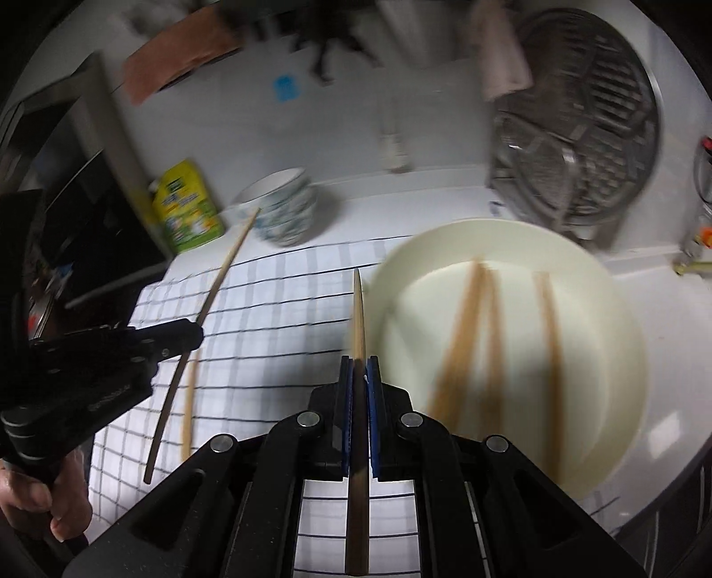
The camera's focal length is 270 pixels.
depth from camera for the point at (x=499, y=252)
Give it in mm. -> 297
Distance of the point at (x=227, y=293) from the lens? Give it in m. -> 0.379
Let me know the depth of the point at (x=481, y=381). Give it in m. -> 0.224
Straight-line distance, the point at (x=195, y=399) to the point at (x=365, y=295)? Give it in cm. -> 24.6
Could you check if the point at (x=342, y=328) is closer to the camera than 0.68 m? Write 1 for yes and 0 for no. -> 1
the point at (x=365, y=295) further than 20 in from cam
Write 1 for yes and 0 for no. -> 0
